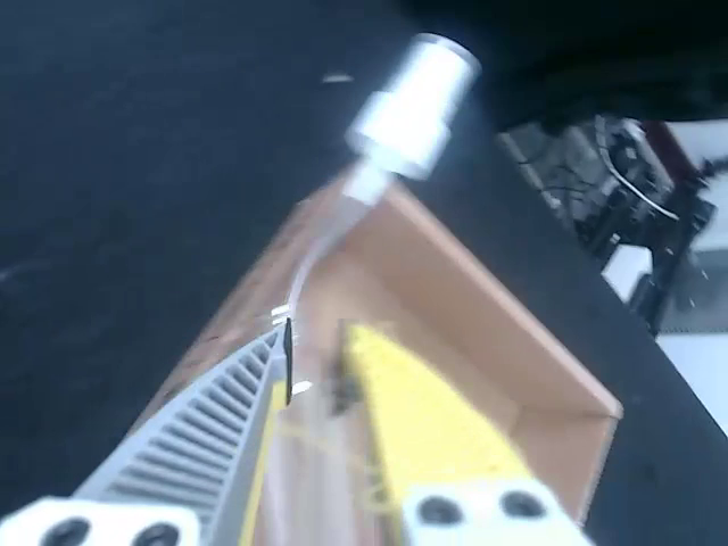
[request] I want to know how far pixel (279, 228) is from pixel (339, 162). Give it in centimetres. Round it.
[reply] 4 cm
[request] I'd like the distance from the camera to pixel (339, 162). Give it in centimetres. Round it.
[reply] 23 cm
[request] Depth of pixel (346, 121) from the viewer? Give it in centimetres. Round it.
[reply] 24 cm
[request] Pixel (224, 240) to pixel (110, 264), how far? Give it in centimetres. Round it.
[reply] 4 cm
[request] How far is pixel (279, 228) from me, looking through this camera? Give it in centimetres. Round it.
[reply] 21 cm
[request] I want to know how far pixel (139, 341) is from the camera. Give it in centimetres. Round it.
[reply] 19 cm
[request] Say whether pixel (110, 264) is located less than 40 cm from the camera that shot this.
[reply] yes
